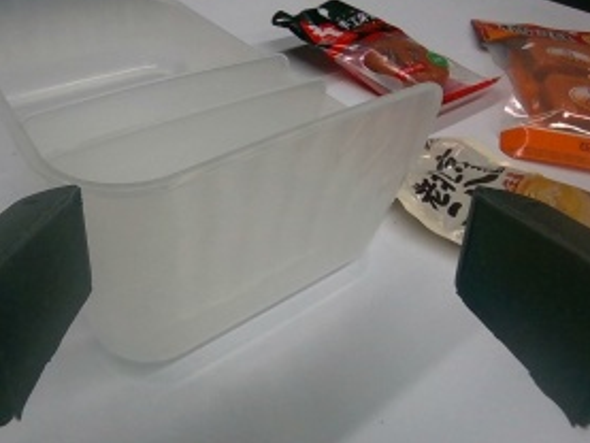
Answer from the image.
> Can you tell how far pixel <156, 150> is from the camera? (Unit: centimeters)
17.2
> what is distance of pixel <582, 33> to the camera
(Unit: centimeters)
45.6
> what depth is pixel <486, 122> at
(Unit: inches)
13.2
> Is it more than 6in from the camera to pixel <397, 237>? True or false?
true
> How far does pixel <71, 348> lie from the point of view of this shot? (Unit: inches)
6.3
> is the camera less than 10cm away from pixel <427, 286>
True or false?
false
